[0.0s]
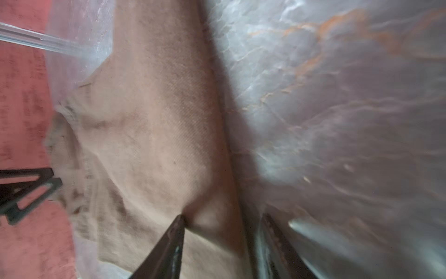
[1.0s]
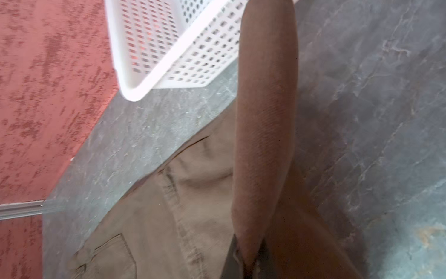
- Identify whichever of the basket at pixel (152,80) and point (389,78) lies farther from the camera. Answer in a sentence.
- For the basket at pixel (152,80) versus point (389,78), the deeper object is the basket at pixel (152,80).
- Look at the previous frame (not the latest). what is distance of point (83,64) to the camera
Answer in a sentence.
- Point (83,64) sits 27.8 centimetres from the camera.
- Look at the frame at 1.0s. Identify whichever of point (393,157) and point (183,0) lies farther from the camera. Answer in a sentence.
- Of point (393,157) and point (183,0), the more remote from the camera is point (183,0).
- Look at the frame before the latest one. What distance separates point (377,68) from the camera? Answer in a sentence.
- Measured from the camera, point (377,68) is 6.1 centimetres away.
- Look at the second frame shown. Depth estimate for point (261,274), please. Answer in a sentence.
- From the look of it, point (261,274) is 6.7 centimetres from the camera.
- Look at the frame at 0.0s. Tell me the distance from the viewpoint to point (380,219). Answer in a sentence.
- The distance from the camera to point (380,219) is 6.5 centimetres.
